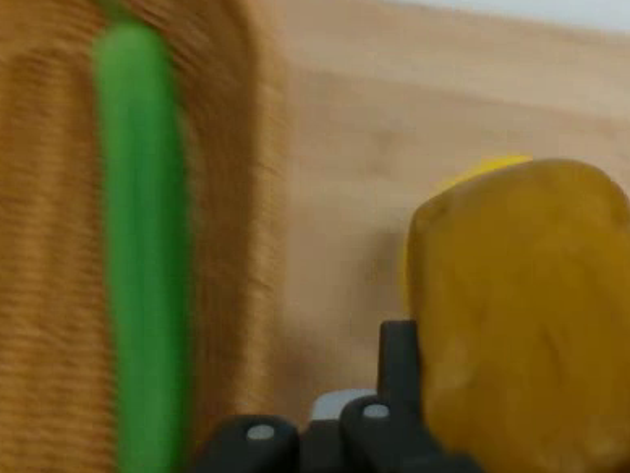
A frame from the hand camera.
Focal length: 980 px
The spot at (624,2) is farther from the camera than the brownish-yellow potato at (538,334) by 11.7 inches.
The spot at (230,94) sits 15.6 inches from the camera.
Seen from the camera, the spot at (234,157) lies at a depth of 15.1 inches.
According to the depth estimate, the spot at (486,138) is 16.8 inches from the camera.
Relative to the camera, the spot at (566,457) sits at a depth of 6.0 inches.
